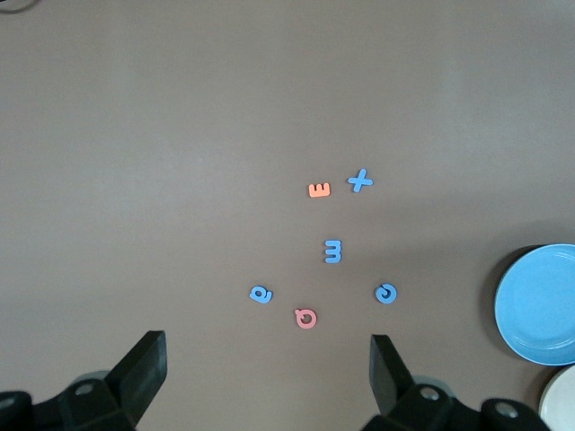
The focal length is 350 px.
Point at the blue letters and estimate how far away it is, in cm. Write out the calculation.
Position in the image: (332, 250)
Opposite edges: (333, 240), (333, 263)
Size in the image = 263 - 240 = 23 px
Actual size ≈ 3.8 cm
Distance = focal length * actual size / size in the image = 350 * 3.8 / 23 = 57.8 cm
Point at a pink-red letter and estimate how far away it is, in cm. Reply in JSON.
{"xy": [305, 318], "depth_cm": 57.8}
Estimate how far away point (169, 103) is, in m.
0.555
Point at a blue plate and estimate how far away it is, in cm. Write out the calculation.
Position in the image: (539, 306)
Opposite edges: (534, 249), (534, 362)
Size in the image = 362 - 249 = 113 px
Actual size ≈ 18.6 cm
Distance = focal length * actual size / size in the image = 350 * 18.6 / 113 = 57.6 cm
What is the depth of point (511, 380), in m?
0.585
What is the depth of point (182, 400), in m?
0.596
